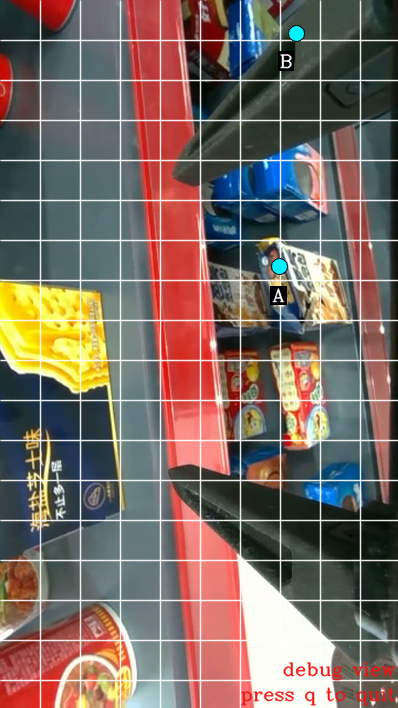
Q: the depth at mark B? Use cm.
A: About 7.5 centimetres.
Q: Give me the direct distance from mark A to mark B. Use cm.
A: About 39.0 centimetres.
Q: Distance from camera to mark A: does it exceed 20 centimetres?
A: yes
